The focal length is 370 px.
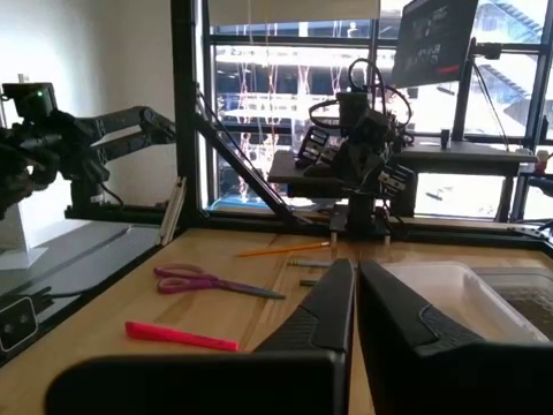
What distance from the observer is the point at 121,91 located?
300.4cm

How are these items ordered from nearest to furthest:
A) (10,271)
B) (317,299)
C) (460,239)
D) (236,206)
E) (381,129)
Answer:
(317,299) → (381,129) → (460,239) → (236,206) → (10,271)

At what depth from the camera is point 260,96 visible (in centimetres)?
315.3

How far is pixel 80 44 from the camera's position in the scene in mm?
2738

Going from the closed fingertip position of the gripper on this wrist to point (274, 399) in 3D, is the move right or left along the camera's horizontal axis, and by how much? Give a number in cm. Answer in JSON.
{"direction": "left", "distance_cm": 2.3}

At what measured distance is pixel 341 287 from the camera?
0.082m

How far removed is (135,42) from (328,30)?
1484 millimetres

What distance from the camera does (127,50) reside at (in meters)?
2.967

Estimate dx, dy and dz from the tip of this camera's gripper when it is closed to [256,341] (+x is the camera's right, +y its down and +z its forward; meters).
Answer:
(-0.044, 0.131, 0.312)

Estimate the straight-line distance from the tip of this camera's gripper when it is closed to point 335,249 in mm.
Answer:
597

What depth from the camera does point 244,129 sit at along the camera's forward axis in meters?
3.255

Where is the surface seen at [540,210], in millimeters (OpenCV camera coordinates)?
(2364, 26, 3079)

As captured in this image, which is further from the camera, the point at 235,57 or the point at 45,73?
the point at 235,57

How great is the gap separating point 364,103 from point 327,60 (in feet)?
8.294

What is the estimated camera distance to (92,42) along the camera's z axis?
2.823 m

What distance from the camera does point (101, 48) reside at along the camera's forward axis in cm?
289.0

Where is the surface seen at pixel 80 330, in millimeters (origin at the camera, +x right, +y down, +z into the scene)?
(-221, 140, 446)

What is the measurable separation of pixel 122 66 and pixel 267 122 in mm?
1178

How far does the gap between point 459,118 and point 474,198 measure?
1908 millimetres

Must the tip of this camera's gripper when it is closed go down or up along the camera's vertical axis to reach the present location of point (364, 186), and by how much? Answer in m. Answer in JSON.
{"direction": "up", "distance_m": 0.053}

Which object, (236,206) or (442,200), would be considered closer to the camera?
(236,206)

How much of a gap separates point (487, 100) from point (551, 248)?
2.948 m

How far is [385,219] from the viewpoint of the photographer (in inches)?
30.13

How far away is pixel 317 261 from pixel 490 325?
0.289 meters

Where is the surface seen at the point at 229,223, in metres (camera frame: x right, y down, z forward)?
(-0.096, 0.033, 0.809)

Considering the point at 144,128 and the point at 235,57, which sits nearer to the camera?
the point at 144,128

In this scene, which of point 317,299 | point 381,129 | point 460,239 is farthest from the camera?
point 460,239
